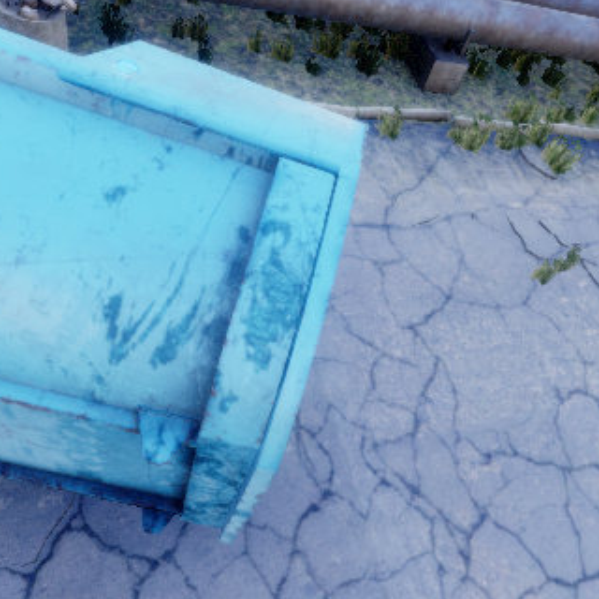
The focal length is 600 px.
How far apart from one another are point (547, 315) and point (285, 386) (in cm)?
509

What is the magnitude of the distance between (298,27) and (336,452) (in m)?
6.40

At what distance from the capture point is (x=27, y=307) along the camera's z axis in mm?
2594

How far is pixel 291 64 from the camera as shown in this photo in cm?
832

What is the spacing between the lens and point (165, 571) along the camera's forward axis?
4193 millimetres

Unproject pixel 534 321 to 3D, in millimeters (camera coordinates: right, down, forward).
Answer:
(2693, 259, 6524)

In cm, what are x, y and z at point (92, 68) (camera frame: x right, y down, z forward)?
(-85, -96, 276)

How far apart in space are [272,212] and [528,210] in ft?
19.9

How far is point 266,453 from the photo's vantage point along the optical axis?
8.38 feet

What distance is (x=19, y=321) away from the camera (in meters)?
2.60

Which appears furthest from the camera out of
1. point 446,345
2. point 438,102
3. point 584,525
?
point 438,102

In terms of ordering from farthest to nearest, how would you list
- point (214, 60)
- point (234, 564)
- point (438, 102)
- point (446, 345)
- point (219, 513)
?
1. point (438, 102)
2. point (214, 60)
3. point (446, 345)
4. point (234, 564)
5. point (219, 513)

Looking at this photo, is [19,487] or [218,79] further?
[19,487]

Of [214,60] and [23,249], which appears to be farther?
[214,60]

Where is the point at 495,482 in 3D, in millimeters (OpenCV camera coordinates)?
(1795, 1674, 5161)

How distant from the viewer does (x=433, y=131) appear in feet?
27.0

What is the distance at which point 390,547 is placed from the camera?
15.1 ft

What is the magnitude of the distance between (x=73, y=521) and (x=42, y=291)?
237 centimetres

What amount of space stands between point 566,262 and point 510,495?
3.26 meters

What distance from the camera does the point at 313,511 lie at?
183 inches

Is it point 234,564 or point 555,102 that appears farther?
point 555,102

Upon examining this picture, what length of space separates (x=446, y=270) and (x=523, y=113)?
368 centimetres

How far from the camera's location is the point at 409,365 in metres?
5.74
